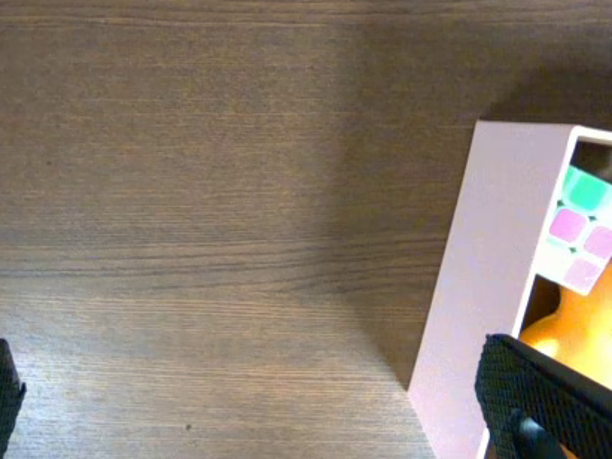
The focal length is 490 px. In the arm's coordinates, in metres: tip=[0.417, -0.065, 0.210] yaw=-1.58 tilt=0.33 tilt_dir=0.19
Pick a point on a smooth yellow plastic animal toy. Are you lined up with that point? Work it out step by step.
Smooth yellow plastic animal toy: at (611, 331)
Spot straight below the gripper: (274, 201)
Offset right in the image: about 0.180 m
Offset up in the image: about -0.057 m
Image right, in the arm's axes = (cos(yaw), sin(yaw)) = (cos(-1.58), sin(-1.58)) = (-0.009, -1.000)
Image up, in the arm's axes = (-sin(yaw), cos(yaw)) = (1.000, -0.009)
Move = offset right * image right + offset up * image up = 0.180 * (-0.009, -1.000) + (-0.057) * (1.000, -0.009) = (-0.059, -0.179) m
Goal = tip + move = (0.417, -0.065) + (-0.059, -0.179) = (0.358, -0.244) m
Distance to move = sqrt((-0.059)^2 + (-0.179)^2) = 0.188 m
Lined up (within 0.02 m)? 0.188 >= 0.02, so no
